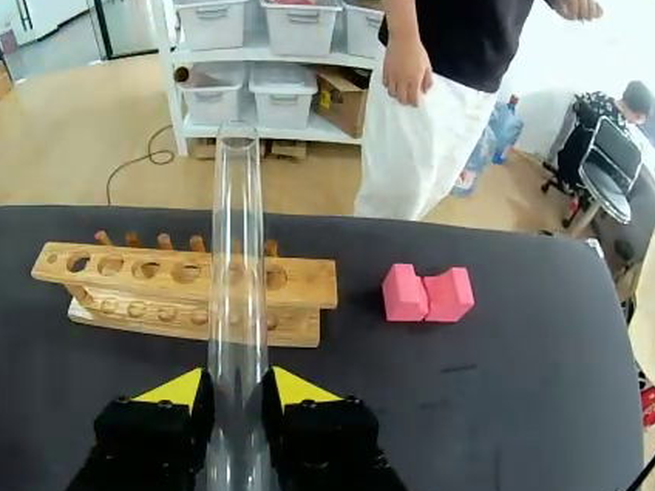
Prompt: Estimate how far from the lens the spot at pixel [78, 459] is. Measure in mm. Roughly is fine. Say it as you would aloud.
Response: One hundred sixty-seven millimetres.

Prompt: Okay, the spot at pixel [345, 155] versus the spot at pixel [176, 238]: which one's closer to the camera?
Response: The spot at pixel [176, 238].

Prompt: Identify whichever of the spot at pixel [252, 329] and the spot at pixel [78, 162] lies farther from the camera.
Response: The spot at pixel [78, 162].

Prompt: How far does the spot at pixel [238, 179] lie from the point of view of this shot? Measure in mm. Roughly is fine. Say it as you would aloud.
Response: One hundred twenty-nine millimetres.

